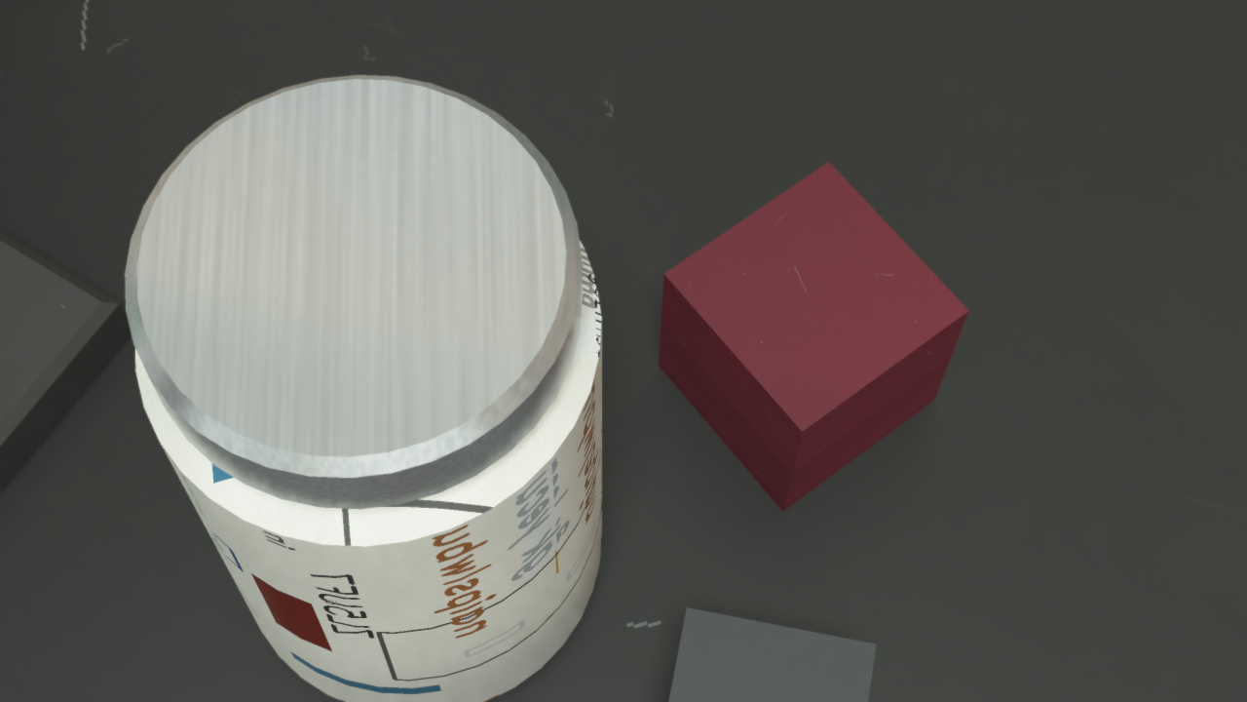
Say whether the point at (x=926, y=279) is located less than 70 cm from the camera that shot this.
Yes.
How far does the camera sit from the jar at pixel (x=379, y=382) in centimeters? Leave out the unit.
24.3
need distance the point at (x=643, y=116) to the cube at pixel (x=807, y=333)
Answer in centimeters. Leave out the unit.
8.3
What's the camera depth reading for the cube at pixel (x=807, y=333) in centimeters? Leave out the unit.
33.1
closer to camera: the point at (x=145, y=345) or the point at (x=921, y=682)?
point at (x=145, y=345)
